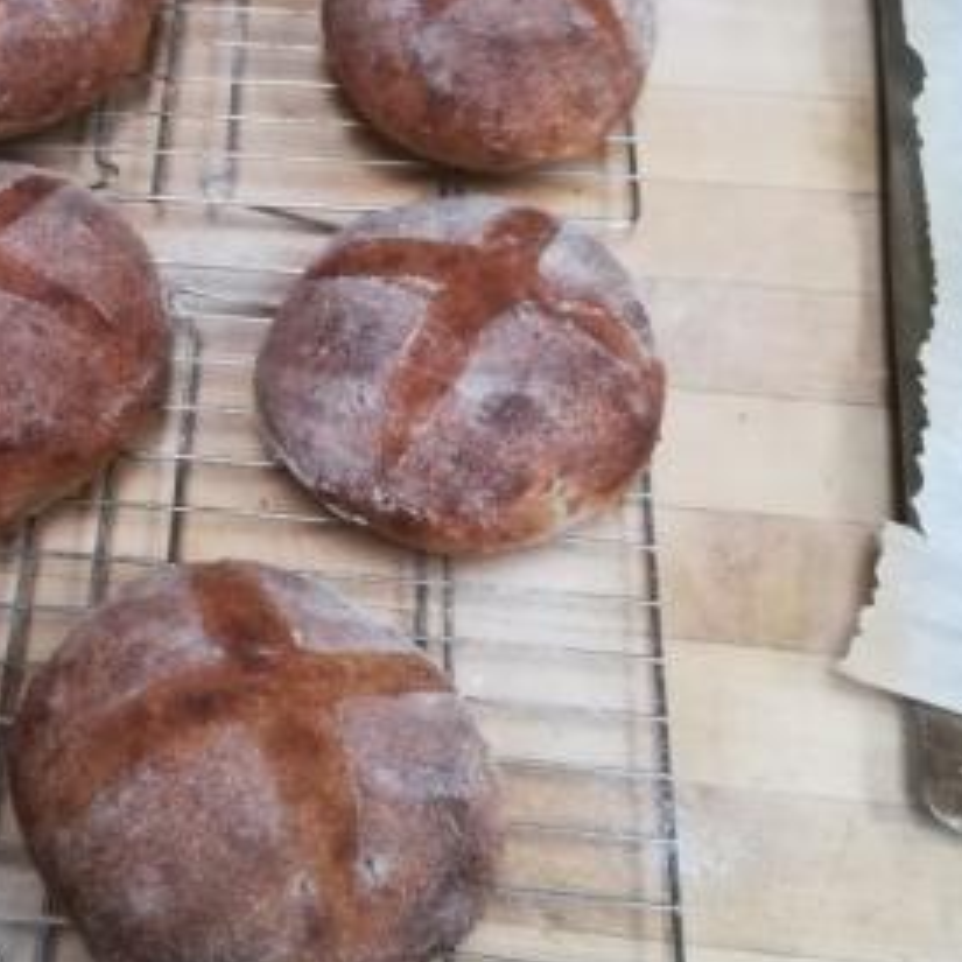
Query: i need the depth for the golden brown bread loaf @ (250, 795)
Report lengths in inches. Roughly is fine. Write numbers in words.
Result: Twenty-nine inches.
Query: What's the z-distance of the metal wire grid @ (43, 578) from the camera? Report lengths in inches. Roughly is fine. Write numbers in words.
Result: Thirty-three inches.
Query: Find the depth of the point at (949, 557). Report lengths in inches. Roughly is fine. Write numbers in words.
Result: Thirty-three inches.
Query: Along the viewing direction, how far away is the point at (330, 190)? Report lengths in inches. Roughly is fine. Write numbers in words.
Result: Thirty-seven inches.
Query: From the camera, how far is the point at (355, 36)? Report lengths in inches. Roughly is fine. Write numbers in words.
Result: Thirty-seven inches.
Query: How far from the camera would you say the point at (617, 589) is? Report lengths in inches. Roughly is fine. Write numbers in words.
Result: Thirty-three inches.
Query: Judging from the image, how far is the golden brown bread loaf @ (250, 795) from the metal wire grid @ (43, 578)? Report lengths in inches. Roughly is fine. Write numbers in words.
Result: Six inches.
